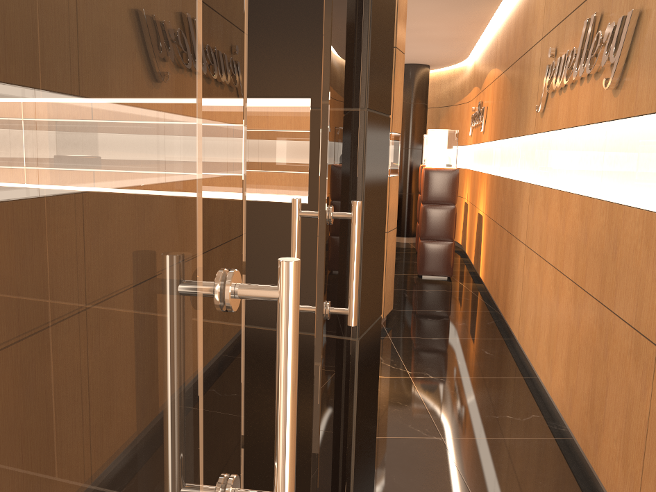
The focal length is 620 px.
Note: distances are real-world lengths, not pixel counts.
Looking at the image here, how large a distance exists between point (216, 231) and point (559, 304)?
12.2 feet

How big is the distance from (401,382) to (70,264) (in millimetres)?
4344

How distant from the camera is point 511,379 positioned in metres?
4.65

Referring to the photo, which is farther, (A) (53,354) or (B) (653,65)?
(B) (653,65)

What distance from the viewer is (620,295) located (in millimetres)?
2855

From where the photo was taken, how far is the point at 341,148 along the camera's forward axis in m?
1.73

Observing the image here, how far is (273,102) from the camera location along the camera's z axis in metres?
2.38

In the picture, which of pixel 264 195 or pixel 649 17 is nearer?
pixel 264 195

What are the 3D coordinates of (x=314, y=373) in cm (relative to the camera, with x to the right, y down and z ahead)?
(-3, 32, 153)

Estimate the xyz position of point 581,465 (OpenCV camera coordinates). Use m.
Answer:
(1.39, 1.20, 3.37)

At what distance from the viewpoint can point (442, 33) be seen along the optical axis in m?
8.45

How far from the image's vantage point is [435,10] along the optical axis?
280 inches

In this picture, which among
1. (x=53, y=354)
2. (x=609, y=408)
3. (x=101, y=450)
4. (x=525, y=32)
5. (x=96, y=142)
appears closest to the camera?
(x=53, y=354)

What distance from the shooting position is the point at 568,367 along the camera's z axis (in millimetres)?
3680

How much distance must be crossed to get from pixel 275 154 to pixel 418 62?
9426 mm

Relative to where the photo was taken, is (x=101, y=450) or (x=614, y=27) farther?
(x=614, y=27)

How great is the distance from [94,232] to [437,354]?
5.00m

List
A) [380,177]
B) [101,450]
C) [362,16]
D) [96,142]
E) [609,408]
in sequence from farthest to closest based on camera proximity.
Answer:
[609,408] → [380,177] → [362,16] → [101,450] → [96,142]

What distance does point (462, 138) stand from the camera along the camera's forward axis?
11.1 meters

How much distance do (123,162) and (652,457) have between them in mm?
2603

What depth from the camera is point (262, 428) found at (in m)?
2.58

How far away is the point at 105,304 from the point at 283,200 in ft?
6.68

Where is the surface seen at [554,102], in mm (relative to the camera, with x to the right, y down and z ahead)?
(1609, -1021, 4385)
